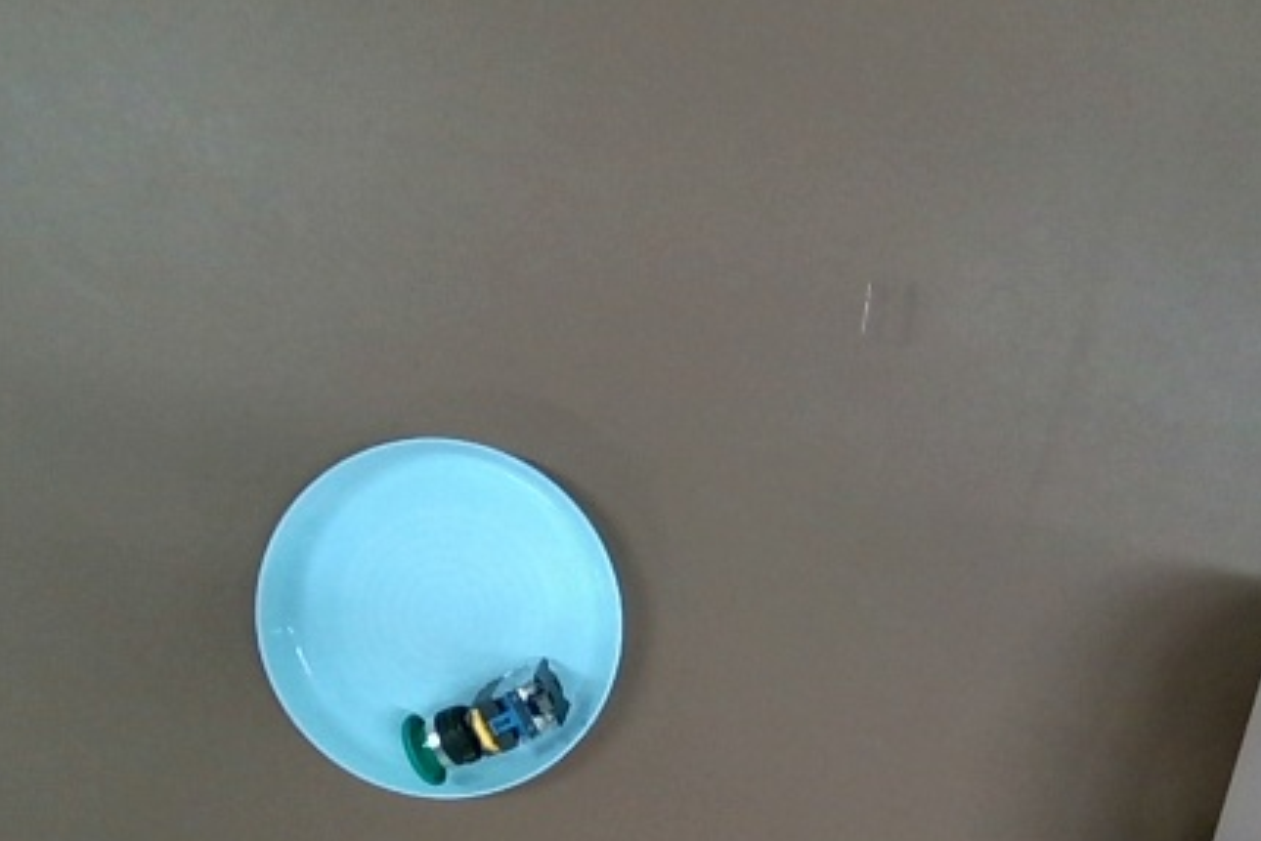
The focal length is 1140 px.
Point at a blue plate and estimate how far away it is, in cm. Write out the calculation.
Location: (432, 567)
Edges: (256, 619), (620, 619)
Span in pixels = 620 - 256 = 364 px
Real span: about 18.6 cm
Distance from the camera = focal length * real span / span in pixels = 1140 * 18.6 / 364 = 58.3 cm
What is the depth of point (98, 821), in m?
0.609
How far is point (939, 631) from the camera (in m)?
0.587
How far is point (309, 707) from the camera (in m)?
0.589
